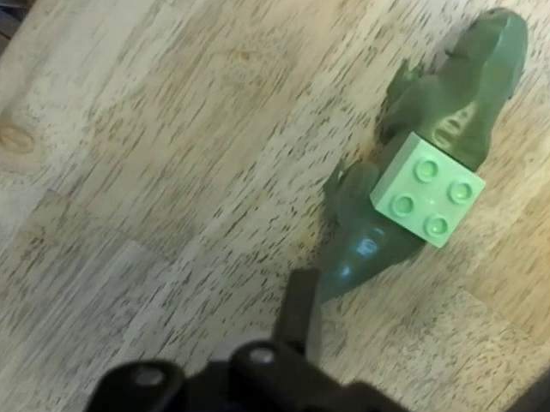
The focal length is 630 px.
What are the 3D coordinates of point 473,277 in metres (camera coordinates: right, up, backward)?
(0.105, -0.038, -0.323)

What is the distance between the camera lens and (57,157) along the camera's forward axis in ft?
0.99

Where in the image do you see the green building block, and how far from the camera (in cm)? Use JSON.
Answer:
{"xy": [428, 190], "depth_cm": 23.3}

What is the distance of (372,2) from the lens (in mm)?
281

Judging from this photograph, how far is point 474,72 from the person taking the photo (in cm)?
24.3

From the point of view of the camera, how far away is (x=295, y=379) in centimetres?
10.8

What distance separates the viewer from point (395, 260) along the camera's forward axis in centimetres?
26.6

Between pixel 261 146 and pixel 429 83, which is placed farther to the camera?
pixel 261 146

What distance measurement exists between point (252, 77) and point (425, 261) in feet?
0.42

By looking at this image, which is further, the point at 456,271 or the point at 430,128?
the point at 456,271

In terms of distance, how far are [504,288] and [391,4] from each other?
159mm

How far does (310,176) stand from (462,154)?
85 mm

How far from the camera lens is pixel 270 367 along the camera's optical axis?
4.45 inches

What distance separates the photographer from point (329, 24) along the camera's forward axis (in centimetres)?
28.4

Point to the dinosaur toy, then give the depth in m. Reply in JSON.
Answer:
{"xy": [460, 97], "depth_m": 0.242}

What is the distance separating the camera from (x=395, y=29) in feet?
0.93

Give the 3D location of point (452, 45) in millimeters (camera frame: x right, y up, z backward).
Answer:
(83, 75, -286)

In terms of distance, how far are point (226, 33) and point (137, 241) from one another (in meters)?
0.11
